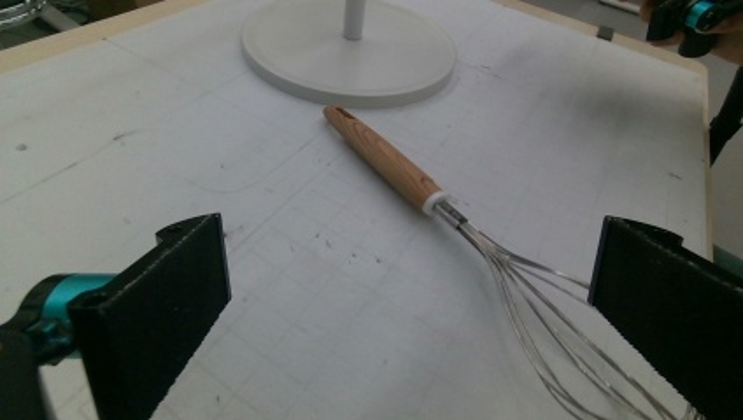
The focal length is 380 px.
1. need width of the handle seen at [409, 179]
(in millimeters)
19
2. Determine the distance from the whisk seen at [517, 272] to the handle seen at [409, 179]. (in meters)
0.085
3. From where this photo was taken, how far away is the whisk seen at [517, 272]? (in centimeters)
22.4
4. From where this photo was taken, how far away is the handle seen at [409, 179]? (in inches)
9.4
